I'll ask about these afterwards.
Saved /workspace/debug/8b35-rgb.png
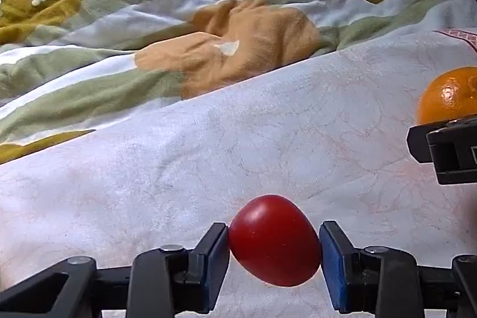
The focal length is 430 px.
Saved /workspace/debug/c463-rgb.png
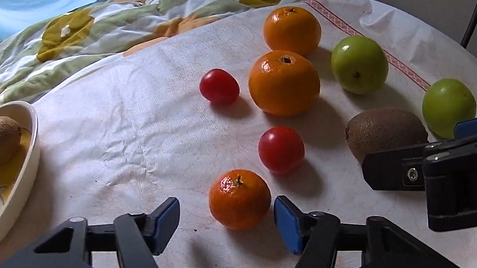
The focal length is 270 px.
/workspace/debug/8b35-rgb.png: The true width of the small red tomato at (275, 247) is 3.4 centimetres.
